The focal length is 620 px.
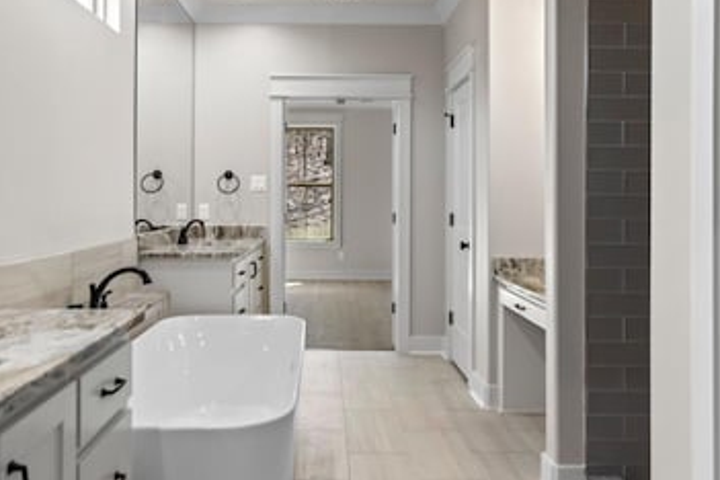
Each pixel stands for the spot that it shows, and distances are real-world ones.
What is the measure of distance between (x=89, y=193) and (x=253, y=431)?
4.75ft

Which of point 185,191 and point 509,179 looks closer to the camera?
point 509,179

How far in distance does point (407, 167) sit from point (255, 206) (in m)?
1.21

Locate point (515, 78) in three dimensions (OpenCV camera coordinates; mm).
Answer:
(891, -936, 3593)

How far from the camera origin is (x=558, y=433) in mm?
2676

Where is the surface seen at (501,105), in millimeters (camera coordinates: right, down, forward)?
(810, -785, 3607)

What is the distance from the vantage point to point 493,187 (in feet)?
11.9

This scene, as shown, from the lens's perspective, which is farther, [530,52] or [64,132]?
[530,52]

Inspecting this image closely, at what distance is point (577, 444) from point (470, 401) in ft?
3.81

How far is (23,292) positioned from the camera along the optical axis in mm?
2052

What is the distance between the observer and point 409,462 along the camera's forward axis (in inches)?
116

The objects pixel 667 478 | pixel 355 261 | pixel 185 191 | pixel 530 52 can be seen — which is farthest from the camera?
pixel 355 261

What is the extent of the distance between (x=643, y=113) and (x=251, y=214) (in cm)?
295

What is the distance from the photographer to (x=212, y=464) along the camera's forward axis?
1810mm

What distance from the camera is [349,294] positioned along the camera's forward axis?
7862 millimetres

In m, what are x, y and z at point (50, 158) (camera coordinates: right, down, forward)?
(-1.18, -0.31, 2.29)

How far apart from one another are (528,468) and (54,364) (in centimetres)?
236

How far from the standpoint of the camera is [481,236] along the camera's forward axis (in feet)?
12.5

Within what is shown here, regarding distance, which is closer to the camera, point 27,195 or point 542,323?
point 27,195

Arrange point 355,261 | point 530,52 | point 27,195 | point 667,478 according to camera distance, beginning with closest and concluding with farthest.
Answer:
point 667,478 < point 27,195 < point 530,52 < point 355,261

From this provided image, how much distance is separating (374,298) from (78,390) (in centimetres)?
635

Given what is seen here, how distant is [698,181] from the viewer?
1.52 m

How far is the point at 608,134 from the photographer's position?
106 inches
